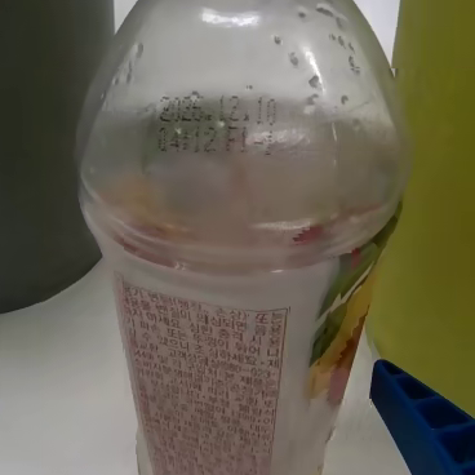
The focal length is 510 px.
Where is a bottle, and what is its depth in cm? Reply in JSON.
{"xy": [243, 165], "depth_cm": 8.0}
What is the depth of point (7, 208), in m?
0.228
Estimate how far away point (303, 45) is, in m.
0.079
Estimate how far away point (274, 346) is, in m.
0.099
